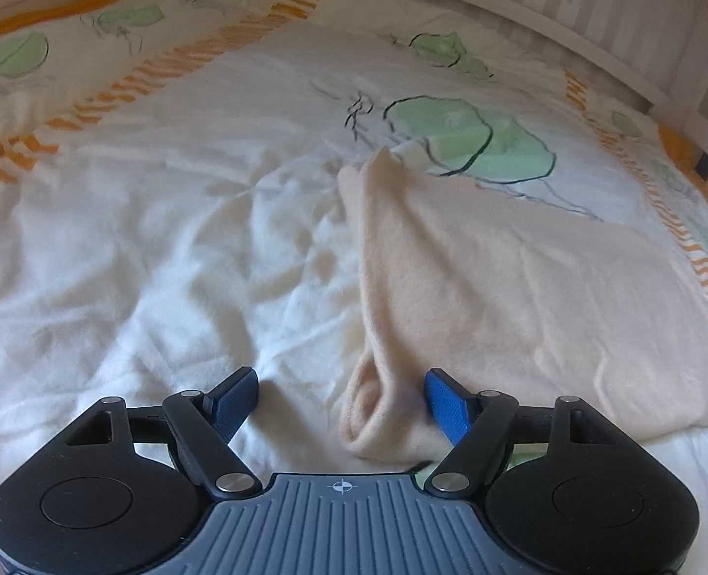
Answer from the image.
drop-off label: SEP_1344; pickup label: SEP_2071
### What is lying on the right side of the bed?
A folded peach cloth

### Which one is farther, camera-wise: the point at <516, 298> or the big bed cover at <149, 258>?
Farther: the point at <516, 298>

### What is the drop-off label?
SEP_1344

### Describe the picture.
A gripper with two blue-tipped black fingers is over a white bed cover with green and orange patterns, where a folded peach cloth lies.

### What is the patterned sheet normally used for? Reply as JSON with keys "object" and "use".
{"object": "patterned sheet", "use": "covering a bed"}

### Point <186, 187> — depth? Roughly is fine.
Close to 22 cm.

